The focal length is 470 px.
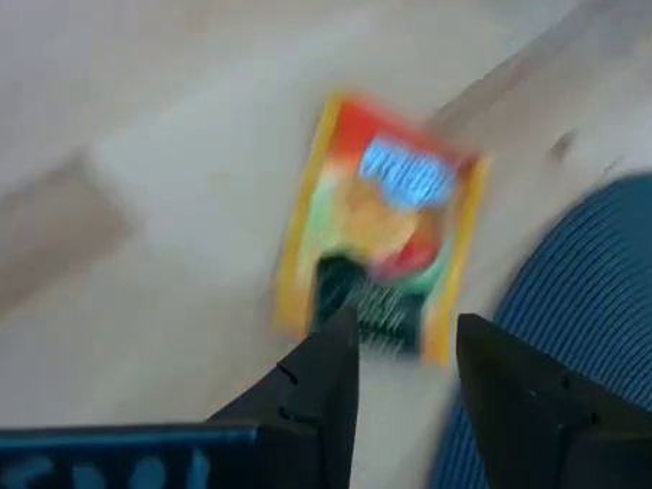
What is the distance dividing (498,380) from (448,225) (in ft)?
0.32

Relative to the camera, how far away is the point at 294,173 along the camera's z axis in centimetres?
14.2

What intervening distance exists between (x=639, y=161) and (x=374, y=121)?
0.17 m

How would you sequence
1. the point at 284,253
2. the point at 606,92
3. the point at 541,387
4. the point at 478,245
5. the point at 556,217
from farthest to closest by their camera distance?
the point at 606,92 > the point at 556,217 > the point at 478,245 > the point at 284,253 > the point at 541,387

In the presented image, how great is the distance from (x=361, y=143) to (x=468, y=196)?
0.05m

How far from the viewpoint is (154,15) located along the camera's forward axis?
0.12 meters

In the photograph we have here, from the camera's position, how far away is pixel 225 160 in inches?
5.22

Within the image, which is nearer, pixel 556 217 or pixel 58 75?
pixel 58 75

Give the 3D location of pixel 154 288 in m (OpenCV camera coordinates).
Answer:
(-0.043, 0.011, 0.124)

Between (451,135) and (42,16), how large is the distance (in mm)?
126

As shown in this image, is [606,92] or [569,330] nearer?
[569,330]

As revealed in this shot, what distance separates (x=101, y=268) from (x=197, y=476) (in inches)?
3.67

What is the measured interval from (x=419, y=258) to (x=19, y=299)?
0.11 meters

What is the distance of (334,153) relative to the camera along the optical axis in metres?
0.15

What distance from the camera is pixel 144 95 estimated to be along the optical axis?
12.4cm

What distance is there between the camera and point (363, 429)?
0.494ft

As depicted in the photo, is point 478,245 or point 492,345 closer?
point 492,345

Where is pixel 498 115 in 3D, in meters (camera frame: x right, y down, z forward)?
(0.070, -0.052, 0.183)

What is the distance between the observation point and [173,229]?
0.13 metres

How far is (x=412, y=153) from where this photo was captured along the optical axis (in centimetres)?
16.1

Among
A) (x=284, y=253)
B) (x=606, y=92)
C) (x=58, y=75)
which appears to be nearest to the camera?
(x=58, y=75)

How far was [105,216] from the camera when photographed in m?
0.12

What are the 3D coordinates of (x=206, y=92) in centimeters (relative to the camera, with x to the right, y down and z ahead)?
(-3.2, -4.1, 13.1)
